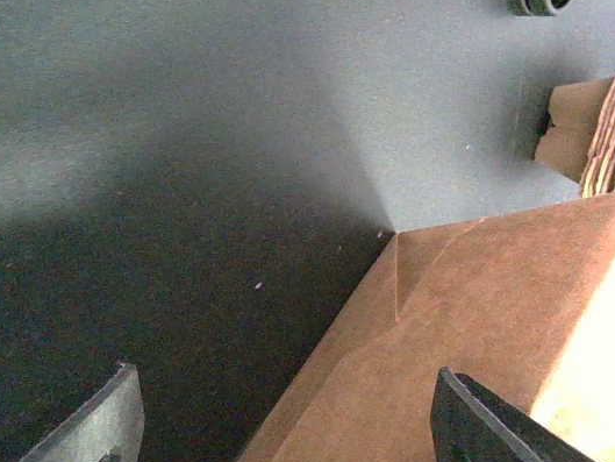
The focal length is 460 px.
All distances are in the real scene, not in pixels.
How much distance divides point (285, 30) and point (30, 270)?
3.67 inches

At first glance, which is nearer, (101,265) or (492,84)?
(101,265)

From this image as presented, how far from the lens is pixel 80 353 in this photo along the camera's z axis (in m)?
0.11

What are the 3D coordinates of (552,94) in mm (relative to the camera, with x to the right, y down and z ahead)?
(188, -104, 358)

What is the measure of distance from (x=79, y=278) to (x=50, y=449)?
5.4 centimetres

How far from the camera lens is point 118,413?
0.08 m

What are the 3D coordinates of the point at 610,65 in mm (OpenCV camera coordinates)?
(315, -171, 487)

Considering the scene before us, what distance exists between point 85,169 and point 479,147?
0.24 meters

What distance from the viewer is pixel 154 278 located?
12.3cm

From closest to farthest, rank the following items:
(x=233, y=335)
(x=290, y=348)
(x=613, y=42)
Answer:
(x=233, y=335) < (x=290, y=348) < (x=613, y=42)

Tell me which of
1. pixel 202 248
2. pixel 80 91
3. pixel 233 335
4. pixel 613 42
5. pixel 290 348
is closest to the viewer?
pixel 80 91

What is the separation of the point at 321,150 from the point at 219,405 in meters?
0.10

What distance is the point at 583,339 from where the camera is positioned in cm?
10.3

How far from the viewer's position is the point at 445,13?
19.9cm

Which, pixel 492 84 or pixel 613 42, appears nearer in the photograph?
pixel 492 84

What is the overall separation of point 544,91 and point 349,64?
0.804 ft

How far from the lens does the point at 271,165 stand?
5.71 inches

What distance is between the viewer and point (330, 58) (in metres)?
0.15

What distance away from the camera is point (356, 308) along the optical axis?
0.642 feet

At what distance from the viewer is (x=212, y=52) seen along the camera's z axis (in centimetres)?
11.6

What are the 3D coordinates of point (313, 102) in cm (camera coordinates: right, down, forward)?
(0.2, -4.2, 15.2)

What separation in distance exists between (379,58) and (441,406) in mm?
128

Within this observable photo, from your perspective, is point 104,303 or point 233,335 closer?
point 104,303
